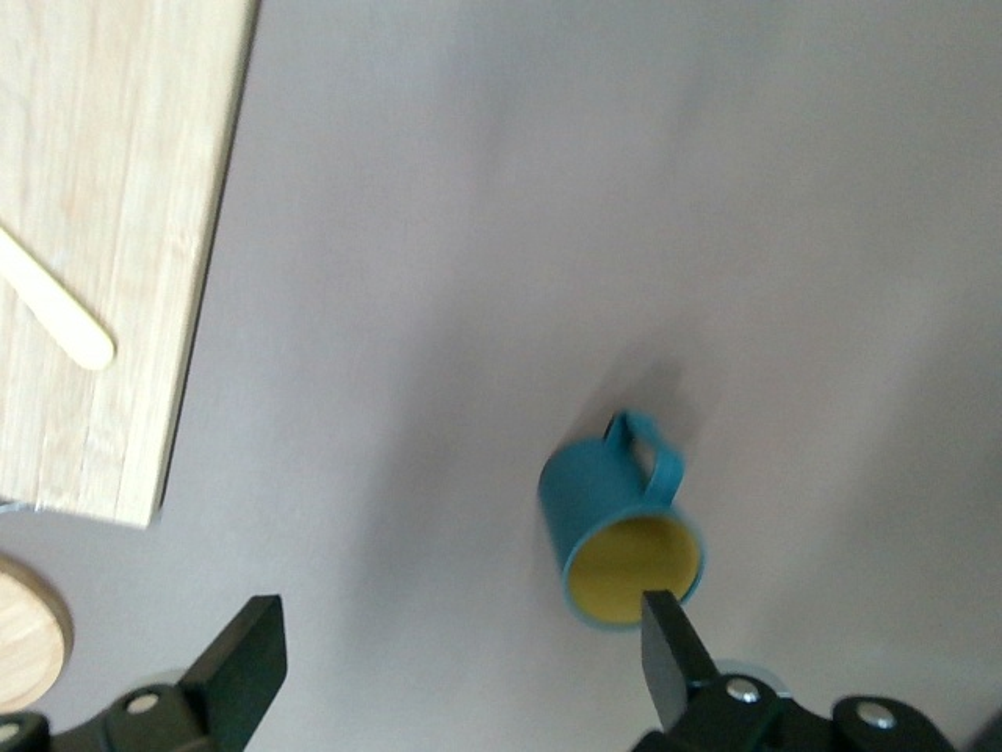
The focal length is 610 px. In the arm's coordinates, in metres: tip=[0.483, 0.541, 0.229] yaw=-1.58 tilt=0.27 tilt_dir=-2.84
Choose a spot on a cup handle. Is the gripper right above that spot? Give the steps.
Cup handle: pixel (631, 430)
Spot straight below the gripper: (451, 347)
Offset right in the image ≈ 0.105 m
Offset up in the image ≈ -0.050 m
Image right, in the arm's axes = (cos(yaw), sin(yaw)) = (cos(-1.58), sin(-1.58)) = (-0.009, -1.000)
Image up, in the arm's axes = (-sin(yaw), cos(yaw)) = (1.000, -0.009)
Move = offset right × image right + offset up × image up = 0.105 × (-0.009, -1.000) + (-0.050) × (1.000, -0.009) = (-0.051, -0.105) m
Goal = tip + move = (0.483, 0.541) + (-0.051, -0.105) = (0.432, 0.436) m
Length of the move = √((-0.051)² + (-0.105)²) = 0.117 m
Lined up (within 0.02 m)? 0.117 ≥ 0.02, so no
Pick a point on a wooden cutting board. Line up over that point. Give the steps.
Wooden cutting board: pixel (119, 90)
Spot straight below the gripper: (451, 347)
Offset right in the image ≈ -0.152 m
Offset up in the image ≈ 0.141 m
Image right, in the arm's axes = (cos(yaw), sin(yaw)) = (cos(-1.58), sin(-1.58)) = (-0.009, -1.000)
Image up, in the arm's axes = (-sin(yaw), cos(yaw)) = (1.000, -0.009)
Move = offset right × image right + offset up × image up = -0.152 × (-0.009, -1.000) + 0.141 × (1.000, -0.009) = (0.142, 0.151) m
Goal = tip + move = (0.483, 0.541) + (0.142, 0.151) = (0.625, 0.692) m
Length of the move = √(0.142² + 0.151²) = 0.207 m
Lined up before the move (within 0.02 m)? 0.207 ≥ 0.02, so no
